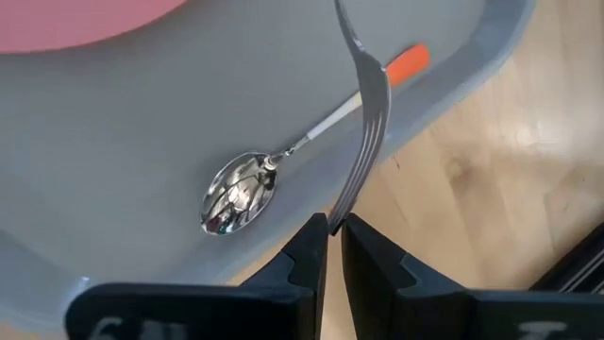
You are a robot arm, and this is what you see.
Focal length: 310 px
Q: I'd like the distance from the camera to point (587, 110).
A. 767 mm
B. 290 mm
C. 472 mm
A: B. 290 mm
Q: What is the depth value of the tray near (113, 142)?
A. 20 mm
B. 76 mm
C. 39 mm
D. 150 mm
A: D. 150 mm
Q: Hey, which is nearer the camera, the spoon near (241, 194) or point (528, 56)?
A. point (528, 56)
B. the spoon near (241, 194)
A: B. the spoon near (241, 194)
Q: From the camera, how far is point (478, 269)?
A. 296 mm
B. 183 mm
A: A. 296 mm
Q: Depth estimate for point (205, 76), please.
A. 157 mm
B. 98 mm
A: A. 157 mm
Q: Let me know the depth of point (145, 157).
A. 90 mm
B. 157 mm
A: B. 157 mm
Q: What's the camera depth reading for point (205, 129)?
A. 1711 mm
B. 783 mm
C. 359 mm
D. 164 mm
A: D. 164 mm
